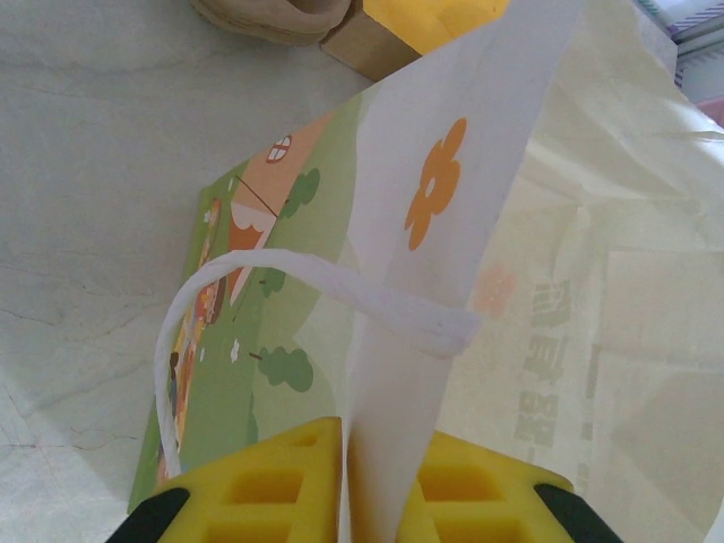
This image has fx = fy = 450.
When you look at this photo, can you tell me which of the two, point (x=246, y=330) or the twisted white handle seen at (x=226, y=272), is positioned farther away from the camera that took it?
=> The twisted white handle seen at (x=226, y=272).
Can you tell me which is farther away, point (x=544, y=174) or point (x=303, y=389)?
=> Point (x=544, y=174).
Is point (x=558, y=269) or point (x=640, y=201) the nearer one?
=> Point (x=640, y=201).
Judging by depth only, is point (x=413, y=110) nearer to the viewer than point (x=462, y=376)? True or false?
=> True.
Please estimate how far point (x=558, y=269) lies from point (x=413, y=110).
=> 12 cm.
